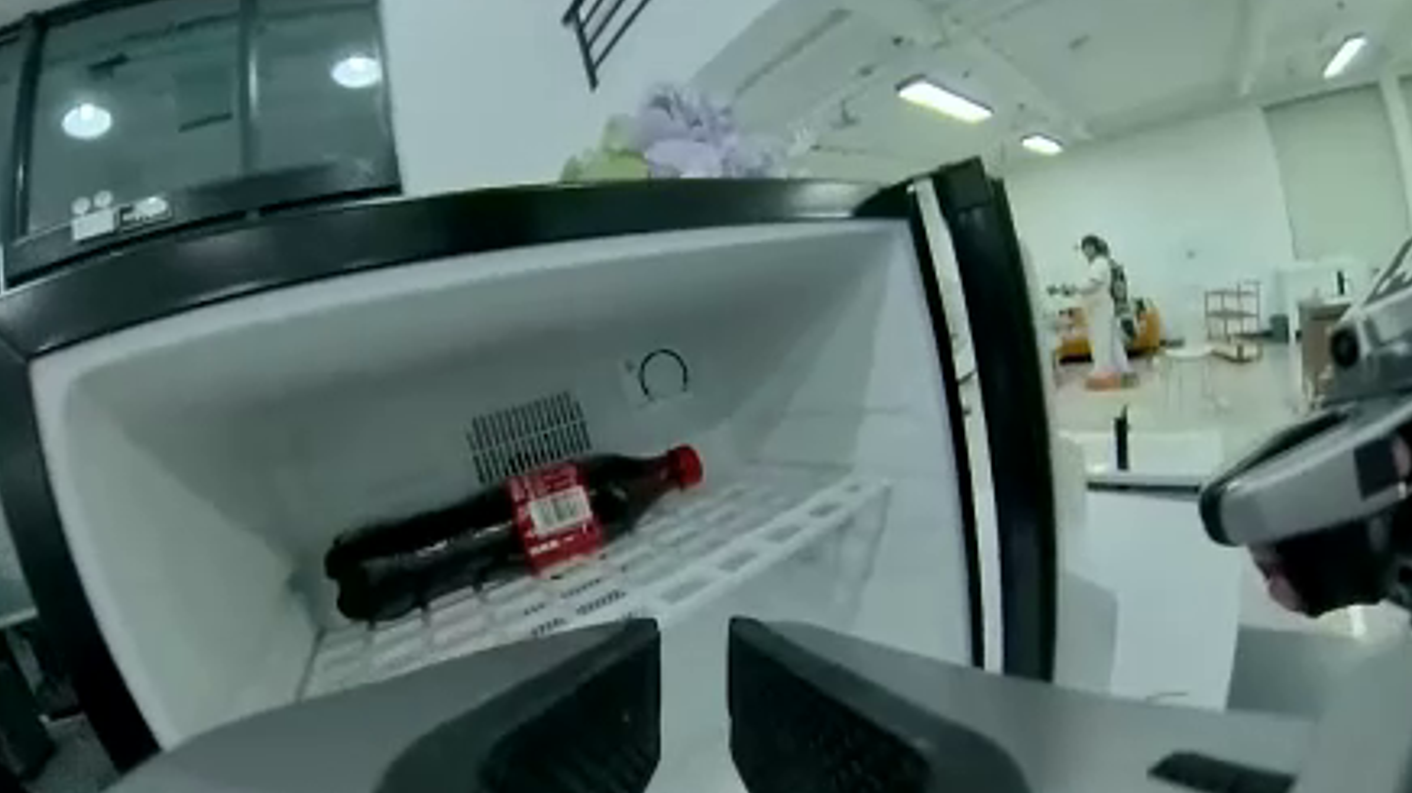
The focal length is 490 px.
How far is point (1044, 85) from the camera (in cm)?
296.4
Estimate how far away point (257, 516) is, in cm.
21.3
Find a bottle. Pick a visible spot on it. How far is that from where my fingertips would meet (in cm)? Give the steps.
Where the fingertips would meet: at (721, 602), depth ≈ 11.0 cm
Bottle: at (555, 513), depth ≈ 27.9 cm
Ahead = object depth - fingertip depth = 27.9 - 11.0 = 16.9 cm
Right of the fingertips ≈ -8.7 cm
Down from the fingertips ≈ 2.7 cm
Distance = sqrt(ahead^2 + right^2 + down^2) = sqrt(16.9^2 + (-8.7)^2 + 2.7^2) = 19.2 cm
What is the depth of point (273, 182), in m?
2.347
